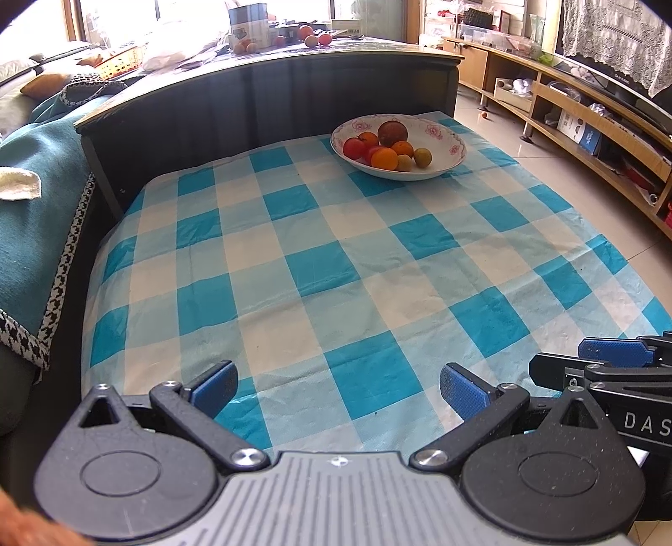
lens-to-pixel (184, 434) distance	7.0 cm.
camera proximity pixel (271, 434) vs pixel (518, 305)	Pixel (271, 434).
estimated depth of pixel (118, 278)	28.2 cm.
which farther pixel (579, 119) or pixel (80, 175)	Pixel (579, 119).
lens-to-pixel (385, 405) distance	20.4 cm.
